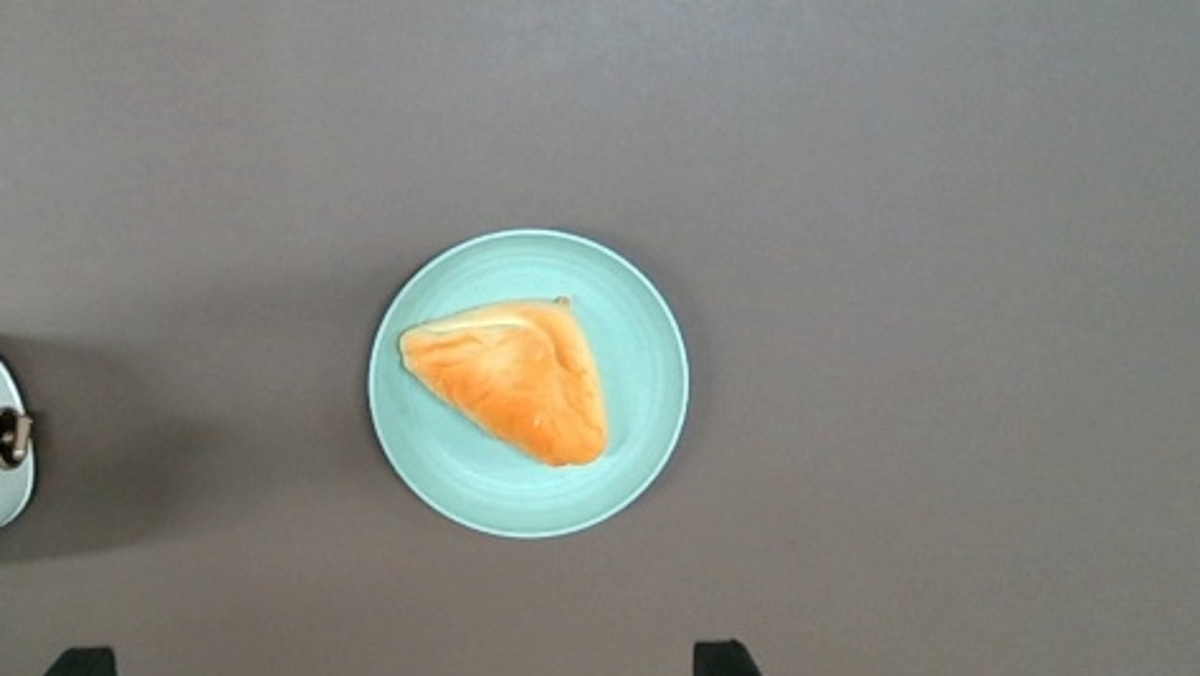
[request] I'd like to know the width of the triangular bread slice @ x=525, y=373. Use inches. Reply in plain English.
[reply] Approximately 3.9 in.
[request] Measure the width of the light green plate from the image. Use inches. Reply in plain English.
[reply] That'd be about 8.0 in.
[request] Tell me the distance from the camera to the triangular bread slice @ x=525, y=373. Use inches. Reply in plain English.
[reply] The depth is 23.4 in.
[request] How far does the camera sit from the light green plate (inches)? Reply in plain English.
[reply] 25.1 in, roughly.
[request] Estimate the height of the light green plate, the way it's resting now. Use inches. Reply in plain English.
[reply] It stands 0.6 in high.
